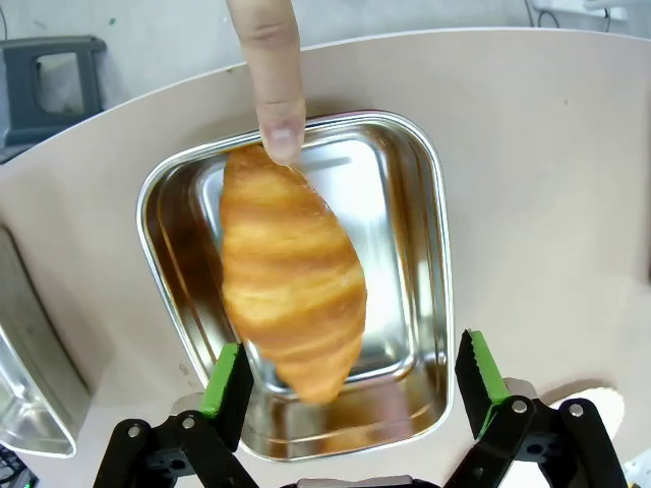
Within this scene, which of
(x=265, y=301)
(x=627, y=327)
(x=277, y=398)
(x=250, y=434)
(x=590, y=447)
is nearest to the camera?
(x=590, y=447)

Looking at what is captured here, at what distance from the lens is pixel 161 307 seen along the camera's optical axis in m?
0.216

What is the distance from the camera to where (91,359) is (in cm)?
23.0

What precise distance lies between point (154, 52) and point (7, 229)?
97.9 centimetres

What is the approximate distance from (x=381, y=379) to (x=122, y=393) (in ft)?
0.652

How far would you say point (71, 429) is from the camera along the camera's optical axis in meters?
0.197

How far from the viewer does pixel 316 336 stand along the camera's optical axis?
165mm

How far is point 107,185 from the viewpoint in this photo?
0.186 metres

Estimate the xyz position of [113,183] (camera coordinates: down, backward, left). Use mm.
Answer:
(-38, -186, 122)

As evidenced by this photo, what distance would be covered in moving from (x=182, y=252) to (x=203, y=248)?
0.070 ft

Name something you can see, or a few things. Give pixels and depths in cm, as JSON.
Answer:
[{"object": "container", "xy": [427, 255], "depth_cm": 17.5}]

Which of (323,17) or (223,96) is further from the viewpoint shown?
(323,17)

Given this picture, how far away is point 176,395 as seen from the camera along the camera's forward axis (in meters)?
0.245

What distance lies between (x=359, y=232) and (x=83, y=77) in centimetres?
103.1

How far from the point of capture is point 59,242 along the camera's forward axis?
0.195 meters

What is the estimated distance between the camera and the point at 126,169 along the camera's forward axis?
0.183m

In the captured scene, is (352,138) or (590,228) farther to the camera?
(590,228)

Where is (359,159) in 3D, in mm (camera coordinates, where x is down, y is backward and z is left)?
(-47, -189, -18)
